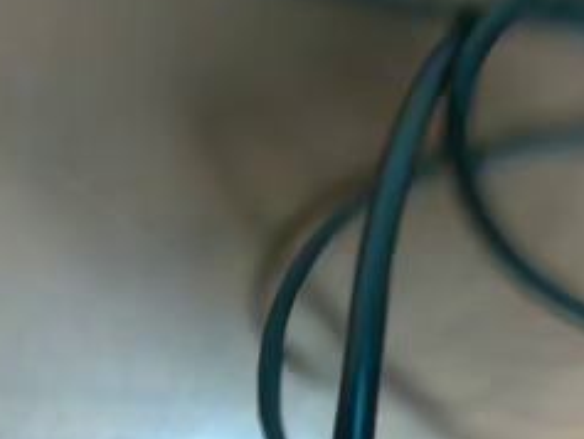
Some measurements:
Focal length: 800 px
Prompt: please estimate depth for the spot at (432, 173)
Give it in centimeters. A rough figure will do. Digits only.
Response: 20

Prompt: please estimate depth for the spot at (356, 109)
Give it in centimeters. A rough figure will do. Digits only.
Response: 20

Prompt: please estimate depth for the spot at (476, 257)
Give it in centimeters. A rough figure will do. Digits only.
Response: 20

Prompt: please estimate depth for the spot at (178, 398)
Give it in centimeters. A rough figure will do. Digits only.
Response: 19

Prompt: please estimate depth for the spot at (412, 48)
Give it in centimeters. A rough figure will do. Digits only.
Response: 20

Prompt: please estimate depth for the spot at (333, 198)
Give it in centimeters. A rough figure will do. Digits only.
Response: 19

